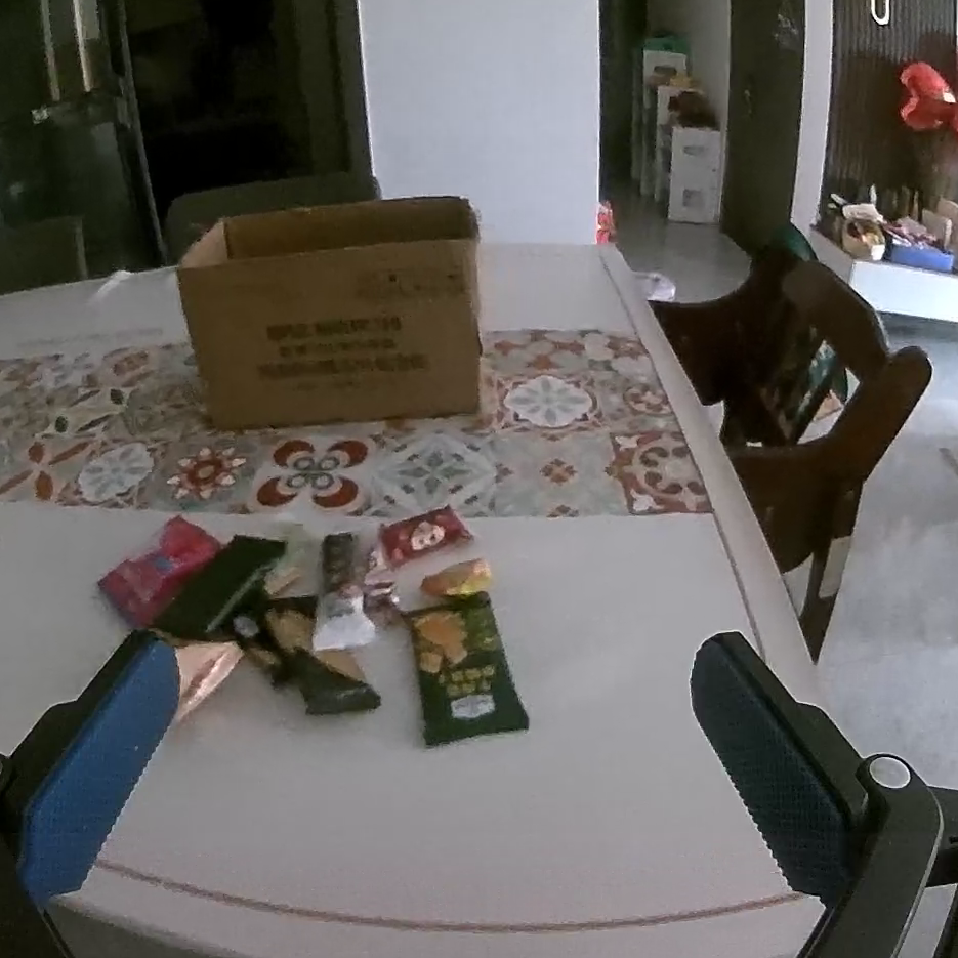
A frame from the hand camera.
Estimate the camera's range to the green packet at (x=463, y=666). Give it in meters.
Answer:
Roughly 0.307 m.
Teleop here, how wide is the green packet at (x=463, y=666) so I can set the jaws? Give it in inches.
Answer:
Looks like 1.8 in.
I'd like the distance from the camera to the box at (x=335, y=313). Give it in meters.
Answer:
Depth: 0.453 m.
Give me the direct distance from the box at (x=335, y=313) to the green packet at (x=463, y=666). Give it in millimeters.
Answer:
I get 270 mm.
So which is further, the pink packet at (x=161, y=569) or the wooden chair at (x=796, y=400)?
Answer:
The wooden chair lies farther out.
